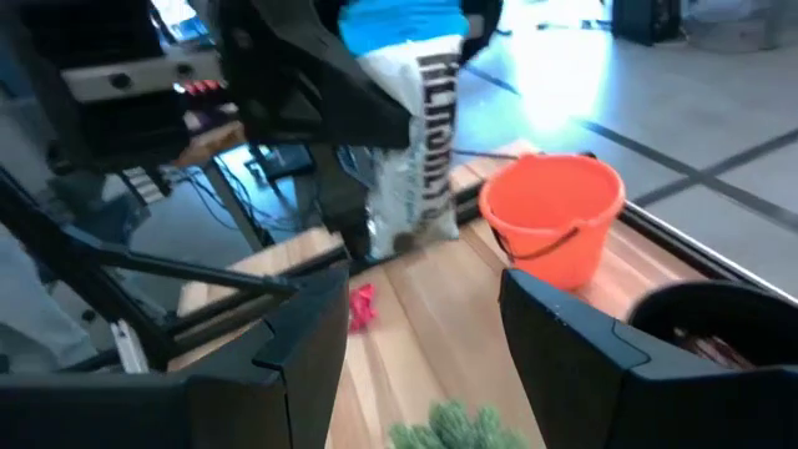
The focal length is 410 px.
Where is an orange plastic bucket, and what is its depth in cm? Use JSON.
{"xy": [552, 198], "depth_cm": 57.1}
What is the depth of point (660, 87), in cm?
257.2
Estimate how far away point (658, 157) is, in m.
2.02
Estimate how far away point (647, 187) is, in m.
1.87
